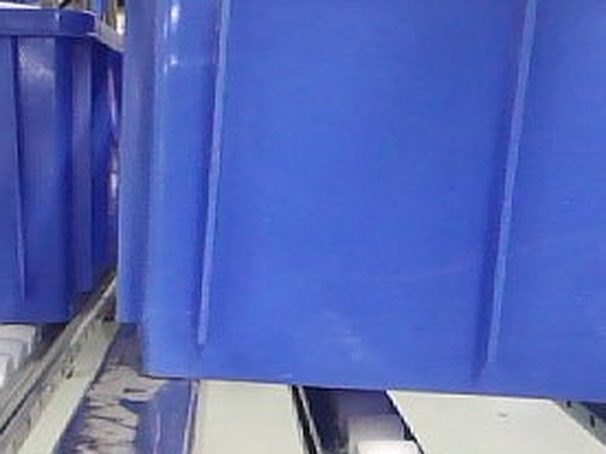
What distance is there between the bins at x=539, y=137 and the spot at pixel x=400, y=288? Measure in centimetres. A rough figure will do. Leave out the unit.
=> 7
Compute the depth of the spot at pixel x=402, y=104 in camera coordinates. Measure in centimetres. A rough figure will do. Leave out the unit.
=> 37
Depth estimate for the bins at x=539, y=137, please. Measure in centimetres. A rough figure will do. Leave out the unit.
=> 37
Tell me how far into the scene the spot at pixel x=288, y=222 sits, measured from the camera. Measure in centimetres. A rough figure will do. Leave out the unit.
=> 37
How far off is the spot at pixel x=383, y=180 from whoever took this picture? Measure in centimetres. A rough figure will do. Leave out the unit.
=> 37
